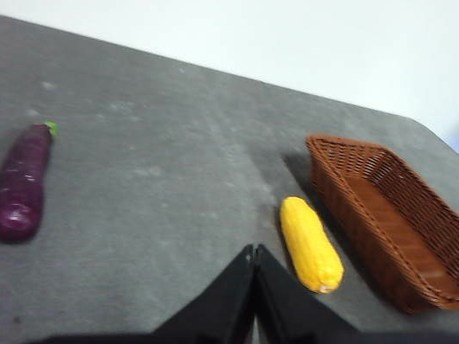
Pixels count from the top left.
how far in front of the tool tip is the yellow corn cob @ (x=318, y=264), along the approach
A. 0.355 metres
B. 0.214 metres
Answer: B.
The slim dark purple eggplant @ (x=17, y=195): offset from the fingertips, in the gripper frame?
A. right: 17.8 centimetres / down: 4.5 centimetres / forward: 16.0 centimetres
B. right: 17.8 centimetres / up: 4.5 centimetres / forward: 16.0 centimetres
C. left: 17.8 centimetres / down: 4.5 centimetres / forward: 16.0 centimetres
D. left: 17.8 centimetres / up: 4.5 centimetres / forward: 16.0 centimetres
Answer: C.
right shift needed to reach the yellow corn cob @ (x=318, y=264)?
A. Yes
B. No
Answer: A.
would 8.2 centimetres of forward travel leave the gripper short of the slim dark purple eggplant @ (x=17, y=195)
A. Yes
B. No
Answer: A.
